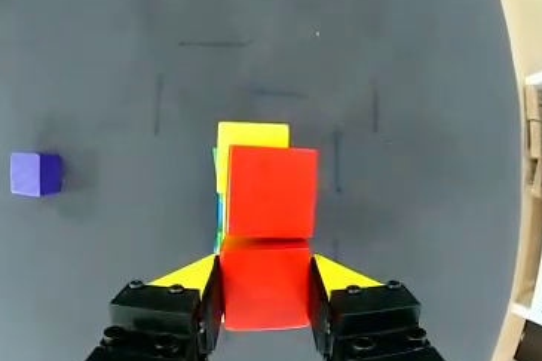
Input: Judging by the image, how wide do you think the red cube at x=272, y=181 is in mm? A rough figure will do.
Output: 29 mm or so.
Input: Using depth, how far is the red cube at x=272, y=181 from the purple cube at x=34, y=171 in mm? A rough figure will do.
Output: Somewhere around 177 mm.
